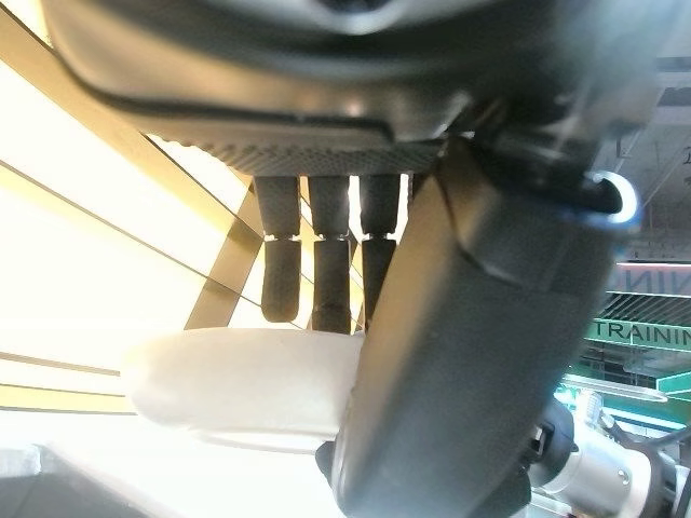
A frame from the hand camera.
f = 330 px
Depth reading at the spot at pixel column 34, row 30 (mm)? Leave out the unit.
352

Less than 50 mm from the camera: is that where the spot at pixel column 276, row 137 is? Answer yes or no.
no

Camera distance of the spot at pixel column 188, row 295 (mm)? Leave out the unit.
736

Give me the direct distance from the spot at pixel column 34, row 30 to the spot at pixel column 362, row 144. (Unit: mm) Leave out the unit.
529

